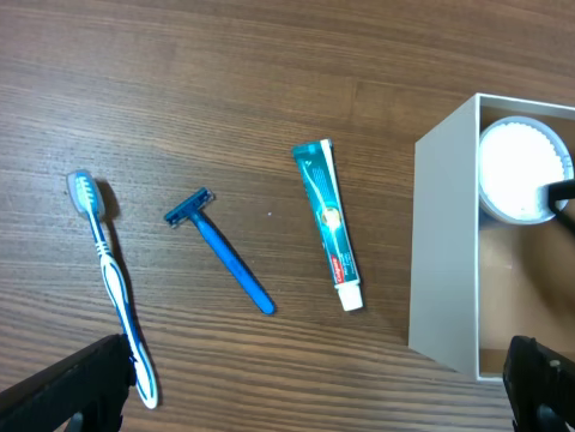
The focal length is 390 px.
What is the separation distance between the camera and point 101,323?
0.308 m

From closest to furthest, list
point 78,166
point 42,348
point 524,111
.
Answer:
1. point 524,111
2. point 42,348
3. point 78,166

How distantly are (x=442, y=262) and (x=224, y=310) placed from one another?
0.173m

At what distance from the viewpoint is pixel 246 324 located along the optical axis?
31.6cm

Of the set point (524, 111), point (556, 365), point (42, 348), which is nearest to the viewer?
point (556, 365)

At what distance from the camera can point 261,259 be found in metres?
0.325

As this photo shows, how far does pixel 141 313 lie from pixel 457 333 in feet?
0.763

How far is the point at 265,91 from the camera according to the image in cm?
34.8

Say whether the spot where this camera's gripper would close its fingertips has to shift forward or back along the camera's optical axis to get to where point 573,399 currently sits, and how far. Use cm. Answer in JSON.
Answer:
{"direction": "back", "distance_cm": 2.9}

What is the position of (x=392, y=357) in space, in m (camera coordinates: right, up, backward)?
(0.089, -0.119, -0.321)

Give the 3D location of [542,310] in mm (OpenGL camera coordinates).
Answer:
(234, -87, -336)

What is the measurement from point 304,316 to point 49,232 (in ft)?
0.689

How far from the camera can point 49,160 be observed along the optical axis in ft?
1.064

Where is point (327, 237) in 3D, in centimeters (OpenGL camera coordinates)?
(3.3, -1.7, -31.5)

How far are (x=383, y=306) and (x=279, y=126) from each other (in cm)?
18.0

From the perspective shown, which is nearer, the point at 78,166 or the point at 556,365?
the point at 556,365

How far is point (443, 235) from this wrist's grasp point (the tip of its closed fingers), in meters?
0.208

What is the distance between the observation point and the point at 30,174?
32.1 cm

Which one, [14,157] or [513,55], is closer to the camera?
[14,157]

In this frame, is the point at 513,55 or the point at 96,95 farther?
the point at 513,55

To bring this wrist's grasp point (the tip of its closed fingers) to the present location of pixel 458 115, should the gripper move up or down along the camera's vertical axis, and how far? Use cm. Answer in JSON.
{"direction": "up", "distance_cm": 10.6}

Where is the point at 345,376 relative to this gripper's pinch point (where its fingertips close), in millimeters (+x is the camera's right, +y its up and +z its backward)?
(41, -97, -221)

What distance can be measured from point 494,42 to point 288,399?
1.276 feet

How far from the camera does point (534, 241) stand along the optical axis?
34.5 centimetres

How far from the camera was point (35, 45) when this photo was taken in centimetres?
33.8

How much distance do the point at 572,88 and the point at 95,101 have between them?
0.455 metres

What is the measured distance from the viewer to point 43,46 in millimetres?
338
